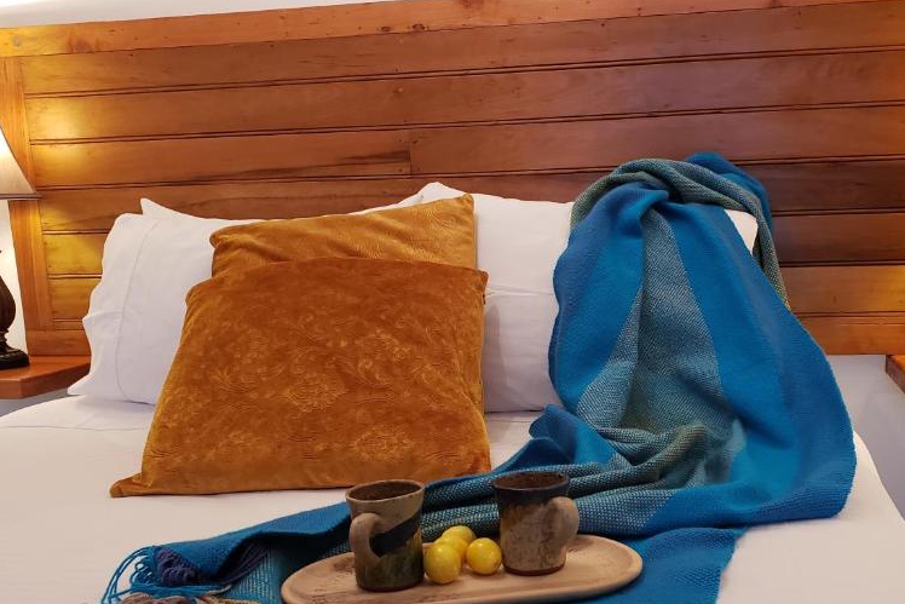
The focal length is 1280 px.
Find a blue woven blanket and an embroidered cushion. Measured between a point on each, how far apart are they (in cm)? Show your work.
Blue woven blanket: pixel (630, 458), depth ≈ 157.9 cm
Embroidered cushion: pixel (322, 380), depth ≈ 161.5 cm
Difference in the image plane ≈ 39.8 cm
Depth difference = 161.5 − 157.9 = 3.6 cm
Straight-line distance = √(difference in the image plane² + depth difference²) = √(39.8² + 3.6²) = 40.0 cm
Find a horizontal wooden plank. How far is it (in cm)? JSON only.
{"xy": [535, 7], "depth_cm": 220.3}
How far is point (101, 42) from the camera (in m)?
2.347
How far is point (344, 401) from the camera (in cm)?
160.7
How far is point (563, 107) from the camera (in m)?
2.230
